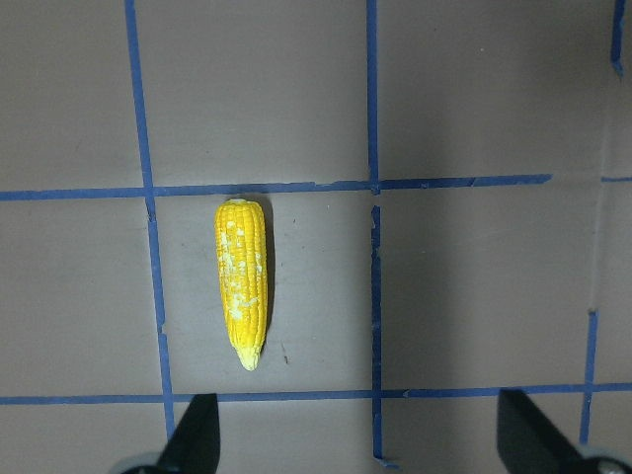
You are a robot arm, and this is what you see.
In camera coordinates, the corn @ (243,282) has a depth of 0.446 m.
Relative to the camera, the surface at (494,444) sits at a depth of 0.528 m.
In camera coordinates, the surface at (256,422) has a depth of 0.525 m.
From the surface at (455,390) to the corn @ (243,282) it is 0.271 m.
